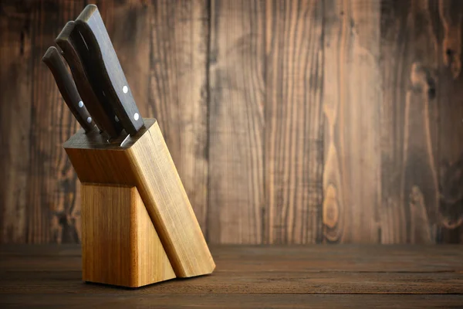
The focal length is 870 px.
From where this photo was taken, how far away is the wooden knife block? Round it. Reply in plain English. Close to 44 inches.
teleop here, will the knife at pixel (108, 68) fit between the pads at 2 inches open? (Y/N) Y
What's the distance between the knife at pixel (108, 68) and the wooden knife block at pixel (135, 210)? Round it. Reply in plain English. About 8 inches, straight-line.
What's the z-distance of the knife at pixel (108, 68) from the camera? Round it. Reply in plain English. Approximately 41 inches.
